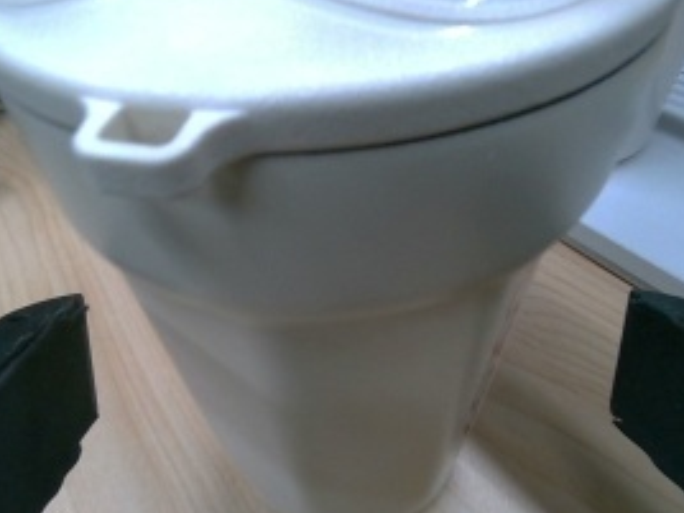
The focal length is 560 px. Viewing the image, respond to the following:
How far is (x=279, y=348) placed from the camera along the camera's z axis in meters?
0.087

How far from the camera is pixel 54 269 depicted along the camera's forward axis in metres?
0.224

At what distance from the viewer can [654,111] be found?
0.223m

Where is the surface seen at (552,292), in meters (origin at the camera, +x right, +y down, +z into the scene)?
(0.076, 0.013, 0.206)

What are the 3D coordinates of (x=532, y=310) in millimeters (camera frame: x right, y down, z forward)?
(67, 19, 201)

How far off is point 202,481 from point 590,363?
0.423ft

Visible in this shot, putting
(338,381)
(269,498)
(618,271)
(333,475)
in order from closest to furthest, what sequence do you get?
(338,381)
(333,475)
(269,498)
(618,271)

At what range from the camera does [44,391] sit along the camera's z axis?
68 mm

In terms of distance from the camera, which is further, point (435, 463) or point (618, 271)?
point (618, 271)

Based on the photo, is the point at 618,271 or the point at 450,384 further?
the point at 618,271

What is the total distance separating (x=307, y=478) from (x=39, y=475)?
67 mm

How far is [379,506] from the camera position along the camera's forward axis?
136mm

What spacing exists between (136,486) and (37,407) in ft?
0.354

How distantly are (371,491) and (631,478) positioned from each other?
81 millimetres

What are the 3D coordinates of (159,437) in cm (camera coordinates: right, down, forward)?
(-5.8, 5.7, 17.0)

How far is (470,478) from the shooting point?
6.32 inches

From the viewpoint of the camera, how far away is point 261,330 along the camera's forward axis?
8.4 centimetres

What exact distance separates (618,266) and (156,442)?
0.174 metres

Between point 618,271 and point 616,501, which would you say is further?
point 618,271

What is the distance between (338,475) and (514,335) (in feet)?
0.317

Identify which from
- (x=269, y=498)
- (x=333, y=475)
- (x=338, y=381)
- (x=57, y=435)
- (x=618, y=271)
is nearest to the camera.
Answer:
(x=57, y=435)

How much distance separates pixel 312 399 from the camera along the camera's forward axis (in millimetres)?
98

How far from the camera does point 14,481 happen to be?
6.2 cm
